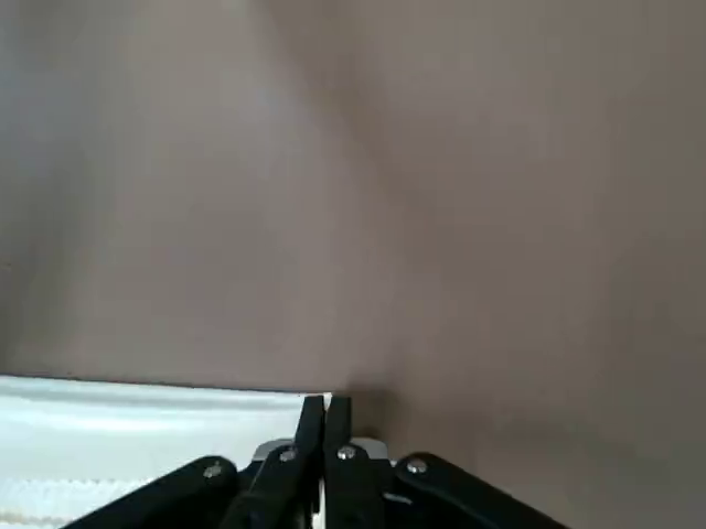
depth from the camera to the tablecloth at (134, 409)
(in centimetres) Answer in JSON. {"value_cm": 18.1}
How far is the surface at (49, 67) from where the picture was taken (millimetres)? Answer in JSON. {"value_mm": 258}
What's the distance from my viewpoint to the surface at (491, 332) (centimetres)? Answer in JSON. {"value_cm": 16.2}
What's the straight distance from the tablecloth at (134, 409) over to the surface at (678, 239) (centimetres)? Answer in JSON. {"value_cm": 22.6}
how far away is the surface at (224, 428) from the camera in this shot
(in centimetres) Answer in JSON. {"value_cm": 17.3}
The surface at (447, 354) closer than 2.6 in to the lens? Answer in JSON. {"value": false}
